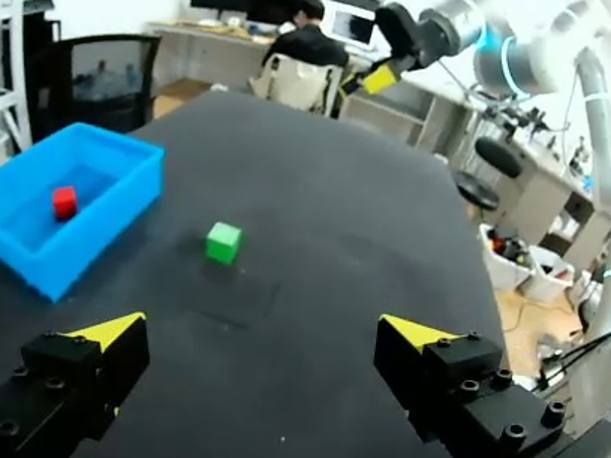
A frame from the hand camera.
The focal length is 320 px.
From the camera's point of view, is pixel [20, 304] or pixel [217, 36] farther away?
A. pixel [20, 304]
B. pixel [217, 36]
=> B.
